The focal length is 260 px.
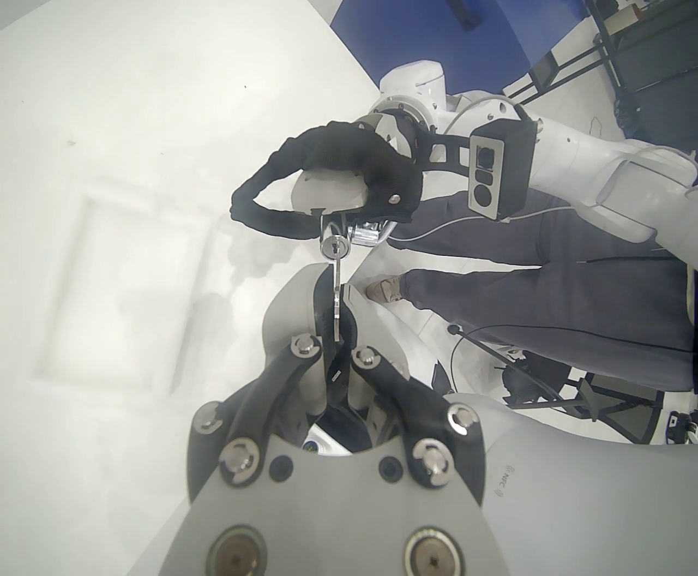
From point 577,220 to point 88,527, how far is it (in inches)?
38.09

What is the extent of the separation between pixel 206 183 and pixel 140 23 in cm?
25.1

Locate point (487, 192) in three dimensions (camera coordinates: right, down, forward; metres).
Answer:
(0.114, -0.073, 0.196)

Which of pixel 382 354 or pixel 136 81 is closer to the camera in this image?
pixel 382 354

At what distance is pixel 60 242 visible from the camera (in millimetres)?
300

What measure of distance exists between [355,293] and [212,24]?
53.2 cm

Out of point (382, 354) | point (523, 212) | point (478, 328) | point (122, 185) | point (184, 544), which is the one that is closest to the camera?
point (184, 544)

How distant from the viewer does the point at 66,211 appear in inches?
11.95

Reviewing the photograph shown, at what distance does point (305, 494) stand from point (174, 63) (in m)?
0.536

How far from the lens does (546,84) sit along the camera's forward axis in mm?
1320

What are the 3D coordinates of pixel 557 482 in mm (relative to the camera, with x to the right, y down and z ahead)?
(243, 217, 267)

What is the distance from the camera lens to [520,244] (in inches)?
25.43

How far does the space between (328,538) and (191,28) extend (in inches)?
23.26

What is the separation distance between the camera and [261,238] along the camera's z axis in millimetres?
414

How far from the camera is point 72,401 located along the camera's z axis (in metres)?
0.302

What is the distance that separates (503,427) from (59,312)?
2.006 ft

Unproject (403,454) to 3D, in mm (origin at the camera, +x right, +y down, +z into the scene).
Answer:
(16, 40, 62)

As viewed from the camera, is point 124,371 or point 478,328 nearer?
point 124,371

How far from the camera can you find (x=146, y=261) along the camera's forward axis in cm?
34.1

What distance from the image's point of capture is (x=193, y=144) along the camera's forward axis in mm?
371

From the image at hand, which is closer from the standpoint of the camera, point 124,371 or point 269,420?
point 269,420

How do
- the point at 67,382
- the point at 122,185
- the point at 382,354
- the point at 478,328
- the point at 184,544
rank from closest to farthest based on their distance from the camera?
1. the point at 184,544
2. the point at 382,354
3. the point at 67,382
4. the point at 122,185
5. the point at 478,328

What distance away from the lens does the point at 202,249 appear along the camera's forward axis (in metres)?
0.373
